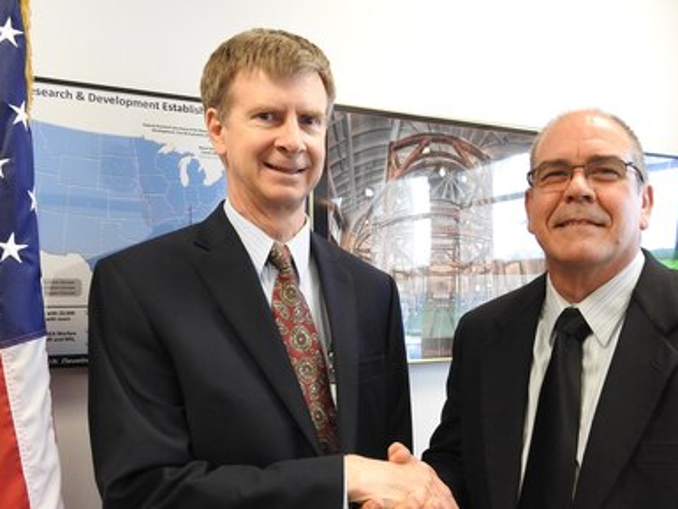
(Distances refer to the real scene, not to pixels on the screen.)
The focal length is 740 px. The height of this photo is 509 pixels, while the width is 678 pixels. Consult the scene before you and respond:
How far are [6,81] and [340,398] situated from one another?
2.75 feet

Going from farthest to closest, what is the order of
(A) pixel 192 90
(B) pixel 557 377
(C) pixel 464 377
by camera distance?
1. (A) pixel 192 90
2. (C) pixel 464 377
3. (B) pixel 557 377

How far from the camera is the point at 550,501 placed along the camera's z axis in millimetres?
1194

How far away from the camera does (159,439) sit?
121cm

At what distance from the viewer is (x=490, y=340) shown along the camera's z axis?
1450mm

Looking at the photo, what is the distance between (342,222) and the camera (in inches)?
76.8

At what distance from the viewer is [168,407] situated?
1256 millimetres

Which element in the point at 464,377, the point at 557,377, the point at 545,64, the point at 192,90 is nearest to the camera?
the point at 557,377

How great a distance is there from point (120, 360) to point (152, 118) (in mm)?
693

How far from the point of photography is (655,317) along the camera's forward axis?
1205 millimetres

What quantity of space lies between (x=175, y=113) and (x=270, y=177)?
1.74 feet

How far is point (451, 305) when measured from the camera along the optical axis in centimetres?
209

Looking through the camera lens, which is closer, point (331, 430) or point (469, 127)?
point (331, 430)

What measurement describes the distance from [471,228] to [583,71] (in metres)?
0.71

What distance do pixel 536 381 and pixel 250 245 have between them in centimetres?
59

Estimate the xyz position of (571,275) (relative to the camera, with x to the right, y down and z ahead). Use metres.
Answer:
(0.43, 0.04, 1.33)

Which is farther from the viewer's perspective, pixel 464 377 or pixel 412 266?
pixel 412 266

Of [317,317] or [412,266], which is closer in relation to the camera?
[317,317]

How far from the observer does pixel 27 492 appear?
53.8 inches

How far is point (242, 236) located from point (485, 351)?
1.72 feet

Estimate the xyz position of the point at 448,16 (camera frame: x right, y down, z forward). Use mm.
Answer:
(321, -693, 2166)

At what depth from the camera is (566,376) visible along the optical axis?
1.26 metres

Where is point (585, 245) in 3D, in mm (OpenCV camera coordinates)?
(433, -16, 1262)
